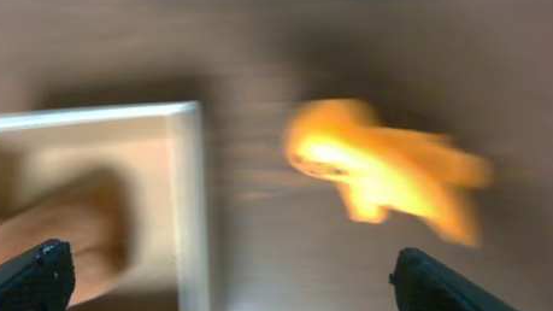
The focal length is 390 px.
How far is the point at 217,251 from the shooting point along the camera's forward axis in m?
0.350

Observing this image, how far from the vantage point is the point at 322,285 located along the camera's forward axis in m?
0.349

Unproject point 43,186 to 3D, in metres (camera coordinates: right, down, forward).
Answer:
(-0.221, 0.030, 0.349)

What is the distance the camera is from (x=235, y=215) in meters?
0.356

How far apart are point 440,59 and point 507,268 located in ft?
0.632

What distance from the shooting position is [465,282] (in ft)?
0.266

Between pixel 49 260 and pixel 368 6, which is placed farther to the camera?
pixel 368 6

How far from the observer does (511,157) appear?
1.232 ft

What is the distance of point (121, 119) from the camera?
27.8cm

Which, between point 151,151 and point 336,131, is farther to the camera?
point 151,151

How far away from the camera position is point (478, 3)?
0.400m

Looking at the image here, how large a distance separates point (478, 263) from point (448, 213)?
0.079 metres

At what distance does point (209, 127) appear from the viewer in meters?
0.368

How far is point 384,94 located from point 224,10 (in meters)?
0.179

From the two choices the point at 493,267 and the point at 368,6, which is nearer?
the point at 493,267

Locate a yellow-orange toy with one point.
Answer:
(377, 169)

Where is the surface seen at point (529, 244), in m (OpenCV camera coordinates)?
(0.214, 0.075, 0.364)

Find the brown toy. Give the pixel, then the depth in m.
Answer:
[95, 229], 0.278 m

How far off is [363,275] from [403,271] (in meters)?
0.270
